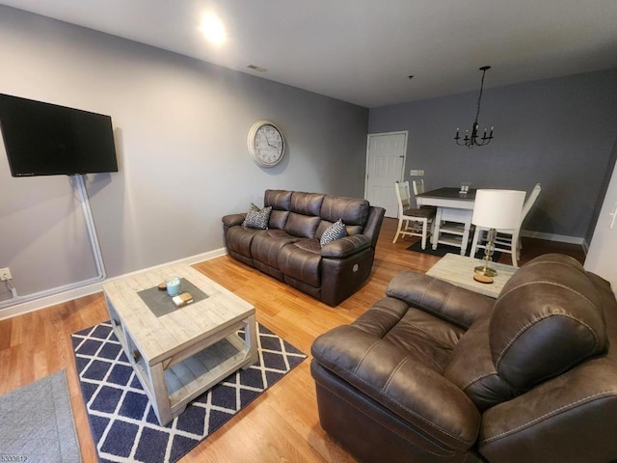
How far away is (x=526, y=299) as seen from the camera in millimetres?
783

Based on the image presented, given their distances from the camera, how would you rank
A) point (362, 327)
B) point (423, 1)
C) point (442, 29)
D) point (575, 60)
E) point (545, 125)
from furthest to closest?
point (545, 125)
point (575, 60)
point (442, 29)
point (423, 1)
point (362, 327)

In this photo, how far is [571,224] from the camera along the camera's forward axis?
13.4ft

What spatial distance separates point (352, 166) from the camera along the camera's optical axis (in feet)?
19.1

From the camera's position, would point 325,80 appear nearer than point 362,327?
No

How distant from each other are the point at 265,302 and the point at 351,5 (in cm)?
271

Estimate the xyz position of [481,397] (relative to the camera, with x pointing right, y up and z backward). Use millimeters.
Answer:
(572, -550, -823)

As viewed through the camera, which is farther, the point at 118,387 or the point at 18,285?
the point at 18,285

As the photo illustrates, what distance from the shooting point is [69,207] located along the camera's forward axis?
2.44m

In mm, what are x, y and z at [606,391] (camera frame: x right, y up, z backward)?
(668, -357, -558)

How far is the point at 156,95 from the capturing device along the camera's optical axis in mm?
2816

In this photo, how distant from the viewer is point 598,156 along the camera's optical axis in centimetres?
373

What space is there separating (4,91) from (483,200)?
12.7 ft

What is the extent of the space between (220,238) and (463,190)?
12.9ft

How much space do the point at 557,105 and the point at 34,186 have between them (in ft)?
22.1

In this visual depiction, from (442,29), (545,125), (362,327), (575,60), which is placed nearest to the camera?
(362,327)

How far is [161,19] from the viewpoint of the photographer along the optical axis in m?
2.21

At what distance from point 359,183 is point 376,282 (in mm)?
3738

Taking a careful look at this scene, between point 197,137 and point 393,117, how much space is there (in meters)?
4.29

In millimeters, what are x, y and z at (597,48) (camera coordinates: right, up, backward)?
(3277, 2073, -2826)

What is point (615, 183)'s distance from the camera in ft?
7.75

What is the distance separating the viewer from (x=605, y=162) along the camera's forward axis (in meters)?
3.68

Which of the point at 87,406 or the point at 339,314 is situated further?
the point at 339,314
